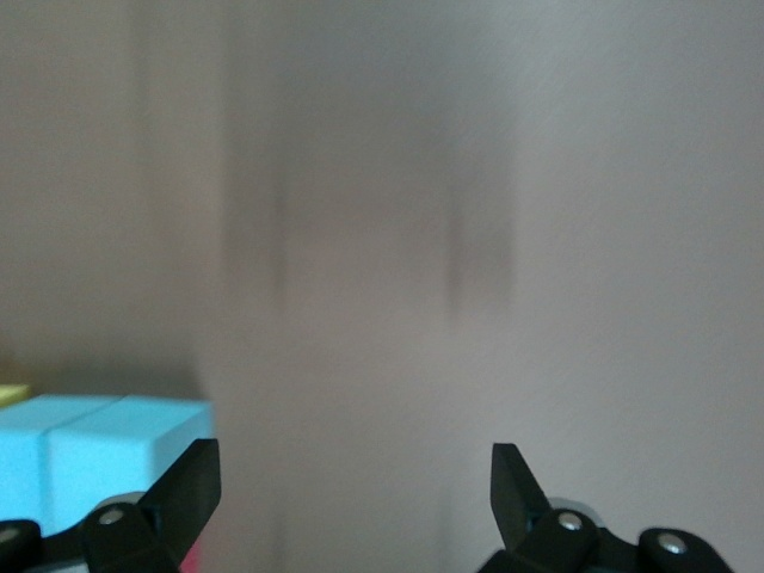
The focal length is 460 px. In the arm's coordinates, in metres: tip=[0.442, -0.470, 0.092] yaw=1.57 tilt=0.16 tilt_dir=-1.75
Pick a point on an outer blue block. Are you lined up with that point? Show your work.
Outer blue block: at (112, 453)
Spot straight below the gripper: (394, 391)
Offset right in the picture ≈ -0.130 m
Offset up in the picture ≈ -0.018 m
Picture right, in the arm's axes = (cos(yaw), sin(yaw)) = (cos(1.57), sin(1.57)) = (0.001, 1.000)
Picture up, in the arm's axes = (-sin(yaw), cos(yaw)) = (-1.000, 0.001)
Move = offset right * picture right + offset up * picture up = -0.130 * (0.001, 1.000) + (-0.018) * (-1.000, 0.001) = (0.018, -0.130) m
Goal = tip + move = (0.442, -0.470) + (0.018, -0.130) = (0.460, -0.600) m
Distance to move = sqrt(0.018^2 + (-0.130)^2) = 0.131 m
Lined up (within 0.02 m)? 0.131 >= 0.02, so no
